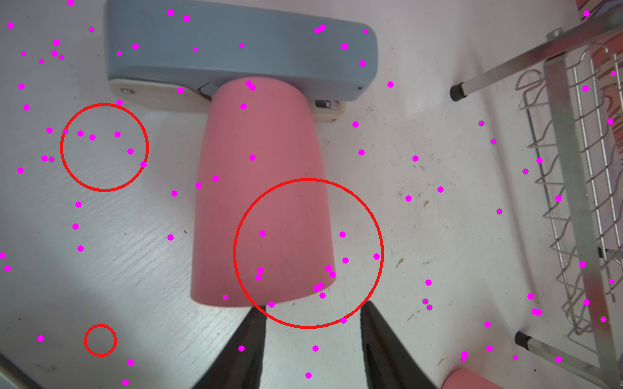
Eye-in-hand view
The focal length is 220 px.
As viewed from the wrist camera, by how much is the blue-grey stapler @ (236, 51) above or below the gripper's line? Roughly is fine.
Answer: up 10 centimeters
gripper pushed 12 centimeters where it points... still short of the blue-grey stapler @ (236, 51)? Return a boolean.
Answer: false
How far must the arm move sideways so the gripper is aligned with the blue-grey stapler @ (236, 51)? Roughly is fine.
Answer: left 4 centimeters
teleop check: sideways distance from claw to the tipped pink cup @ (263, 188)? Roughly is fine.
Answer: left 2 centimeters
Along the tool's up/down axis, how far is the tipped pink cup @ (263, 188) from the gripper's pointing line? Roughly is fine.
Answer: up 5 centimeters
